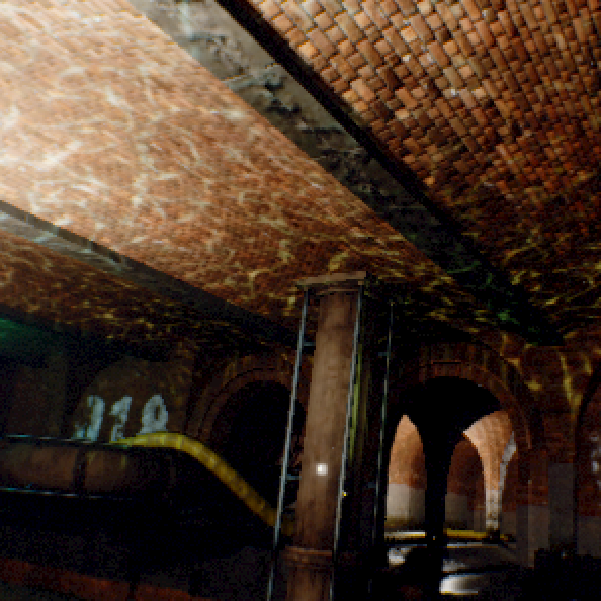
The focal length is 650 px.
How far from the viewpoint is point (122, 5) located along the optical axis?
4857mm

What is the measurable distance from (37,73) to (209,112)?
1610 millimetres

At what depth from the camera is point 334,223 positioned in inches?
333

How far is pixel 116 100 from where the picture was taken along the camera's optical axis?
6.55 m

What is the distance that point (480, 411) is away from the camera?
19.0 metres

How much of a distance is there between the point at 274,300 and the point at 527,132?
6.61 metres

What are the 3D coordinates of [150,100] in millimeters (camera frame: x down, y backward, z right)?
(-1910, -6378, -1379)

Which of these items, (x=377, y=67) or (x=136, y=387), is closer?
(x=377, y=67)

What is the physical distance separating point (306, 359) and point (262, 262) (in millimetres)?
4884

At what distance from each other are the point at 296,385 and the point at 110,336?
22.2 feet

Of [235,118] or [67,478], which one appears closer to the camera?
[235,118]

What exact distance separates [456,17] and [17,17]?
3.54 m

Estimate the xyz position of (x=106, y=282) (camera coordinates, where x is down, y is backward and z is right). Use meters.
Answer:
(-0.35, -12.62, -3.53)

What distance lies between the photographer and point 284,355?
15039 mm

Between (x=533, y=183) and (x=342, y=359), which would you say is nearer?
(x=533, y=183)

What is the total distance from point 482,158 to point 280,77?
2.35m

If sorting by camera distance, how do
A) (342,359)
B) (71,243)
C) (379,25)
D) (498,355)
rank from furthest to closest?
(498,355), (342,359), (71,243), (379,25)

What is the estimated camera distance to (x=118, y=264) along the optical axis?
9950 mm

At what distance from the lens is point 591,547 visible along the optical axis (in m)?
11.0

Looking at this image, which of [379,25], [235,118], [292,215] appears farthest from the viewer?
[292,215]

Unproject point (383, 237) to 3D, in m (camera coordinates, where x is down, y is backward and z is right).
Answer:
(-0.83, -8.42, 1.13)

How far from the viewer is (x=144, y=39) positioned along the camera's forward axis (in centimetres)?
526

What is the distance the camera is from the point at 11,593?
639 inches
